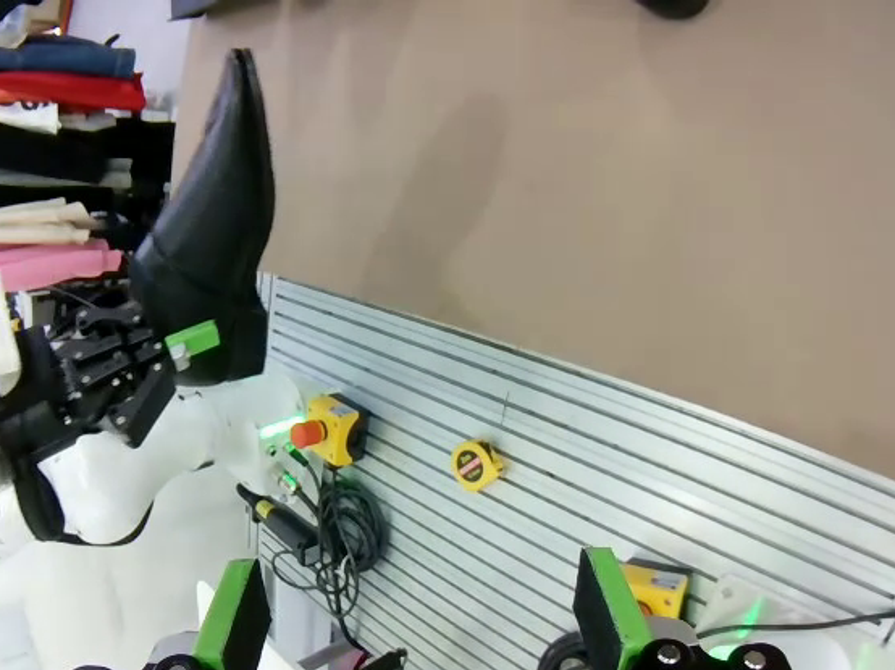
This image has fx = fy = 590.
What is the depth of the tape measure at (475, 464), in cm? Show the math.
Real size ≈ 5.6 cm
Opposite edges: (462, 444), (488, 483)
Apparent size = sqrt((488 - 462)^2 + (483 - 444)^2) = 47 px
Distance = focal length * real size / apparent size = 590 * 5.6 / 47 = 70.3 cm
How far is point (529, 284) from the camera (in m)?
0.466
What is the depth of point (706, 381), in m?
0.377
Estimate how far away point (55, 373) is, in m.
0.337
